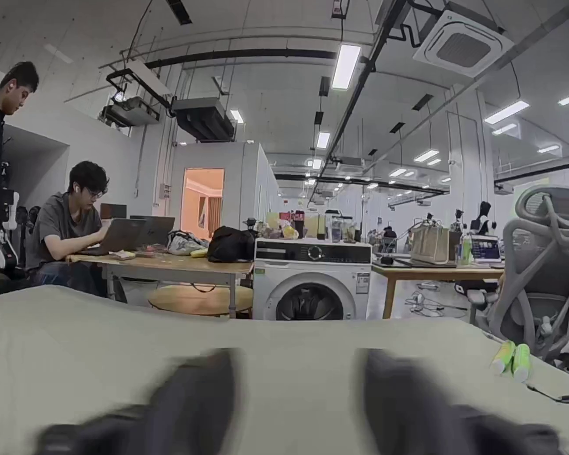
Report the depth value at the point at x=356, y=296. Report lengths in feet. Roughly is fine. 4 ft
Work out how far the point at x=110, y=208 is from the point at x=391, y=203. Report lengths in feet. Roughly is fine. 26 ft
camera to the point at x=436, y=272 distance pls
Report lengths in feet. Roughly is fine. 4 ft
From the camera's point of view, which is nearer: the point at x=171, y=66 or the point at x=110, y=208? the point at x=110, y=208
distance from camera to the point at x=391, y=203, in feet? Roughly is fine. 26 ft
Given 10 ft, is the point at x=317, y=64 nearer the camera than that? no
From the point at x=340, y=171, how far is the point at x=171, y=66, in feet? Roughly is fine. 20 ft
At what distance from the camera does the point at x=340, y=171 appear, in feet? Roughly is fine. 27 ft
